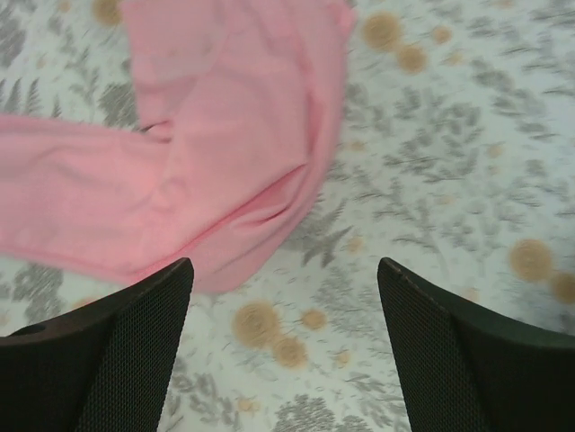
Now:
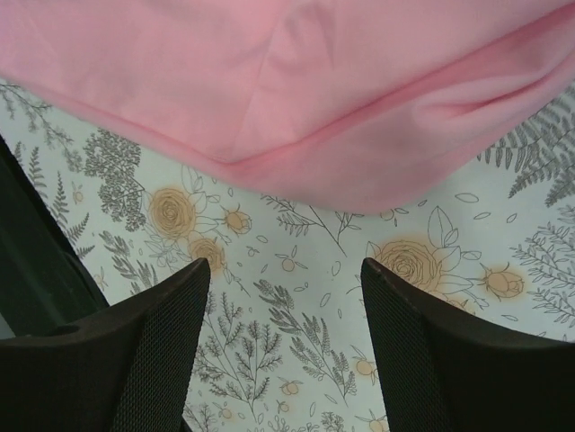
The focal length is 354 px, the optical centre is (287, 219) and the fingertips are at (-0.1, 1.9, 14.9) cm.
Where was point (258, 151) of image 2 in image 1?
[150, 263]
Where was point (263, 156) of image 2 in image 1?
[154, 265]
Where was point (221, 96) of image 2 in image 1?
[123, 231]
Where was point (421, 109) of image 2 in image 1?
[235, 227]
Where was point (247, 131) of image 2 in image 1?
[142, 251]
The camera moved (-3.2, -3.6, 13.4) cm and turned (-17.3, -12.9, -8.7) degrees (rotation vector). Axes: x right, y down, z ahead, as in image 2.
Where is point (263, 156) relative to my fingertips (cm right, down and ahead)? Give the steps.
Same point in image 1: (154, 265)
Lens distortion: small
Without the rotation = (154, 265) rotated by (17.3, 12.9, 8.7) degrees = (241, 144)
Disparity in x = 241 - 263 = -22 px
Pixels from centre = 241 - 287 = -46 px
Depth = (focal length × move right - pixels from centre × move ahead) / disparity = (354 × (-3.2) - (-46) × 13.4) / (-22) = (-1132.8 - (-616.4)) / (-22) = -516.4 / (-22) = 23.5 cm
Right of the camera = (x - centre x) × depth / focal length = (263 - 287) × 23.5 / 354 = -1.6 cm
Down from the camera = (y - centre y) × depth / focal length = (156 - 219) × 23.5 / 354 = -4.2 cm
Offset = (right, down, depth) - fingertips = (-1.6, -4.2, 23.5) - (-0.1, 1.9, 14.9) = (-1.5, -6.1, 8.6) cm
Would the fingertips close on that exact spot? no
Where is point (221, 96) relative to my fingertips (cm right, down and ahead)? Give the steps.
Same point in image 1: (123, 231)
Lens distortion: small
Without the rotation = (123, 231) rotated by (17.3, 12.9, 8.7) degrees = (215, 106)
Disparity in y = 106 - 96 = 10 px
Pixels from centre = 106 - 219 = -113 px
Depth = (focal length × move down - pixels from centre × move ahead) / disparity = (354 × (-3.6) - (-113) × 13.4) / 10 = (-1274.4 - (-1514.2)) / 10 = 239.8 / 10 = 24.0 cm
Right of the camera = (x - centre x) × depth / focal length = (221 - 287) × 24.0 / 354 = -4.5 cm
Down from the camera = (y - centre y) × depth / focal length = (96 - 219) × 24.0 / 354 = -8.3 cm
Offset = (right, down, depth) - fingertips = (-4.5, -8.3, 24.0) - (-0.1, 1.9, 14.9) = (-4.4, -10.2, 9.1) cm
Would the fingertips close on that exact spot? no
